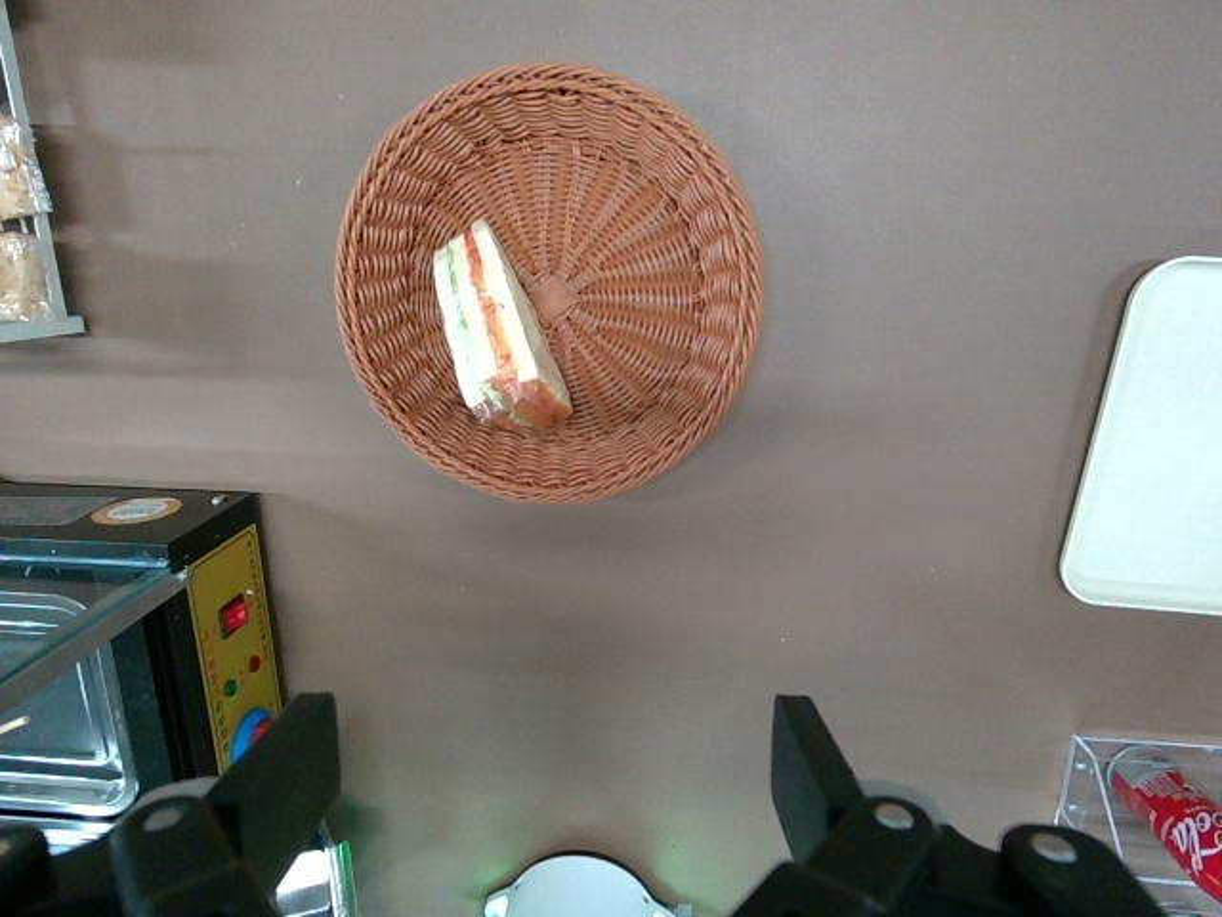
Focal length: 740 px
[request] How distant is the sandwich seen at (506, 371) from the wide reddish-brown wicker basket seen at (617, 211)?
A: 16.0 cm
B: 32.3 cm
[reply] A: 16.0 cm
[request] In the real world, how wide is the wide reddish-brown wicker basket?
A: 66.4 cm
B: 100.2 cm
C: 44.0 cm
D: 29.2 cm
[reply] D: 29.2 cm
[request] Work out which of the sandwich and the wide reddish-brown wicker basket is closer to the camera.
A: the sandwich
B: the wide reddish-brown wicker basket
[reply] A: the sandwich
